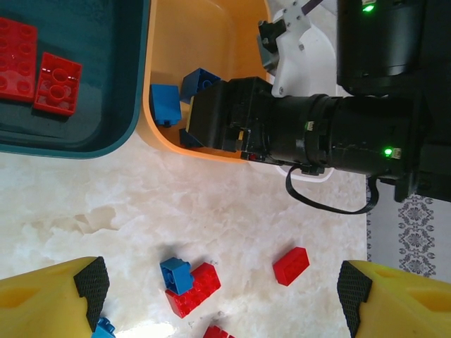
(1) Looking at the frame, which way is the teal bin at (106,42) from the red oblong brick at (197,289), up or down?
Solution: up
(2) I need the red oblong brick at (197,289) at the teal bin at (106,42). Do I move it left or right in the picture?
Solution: left
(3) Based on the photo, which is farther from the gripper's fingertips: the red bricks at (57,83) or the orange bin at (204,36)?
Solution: the orange bin
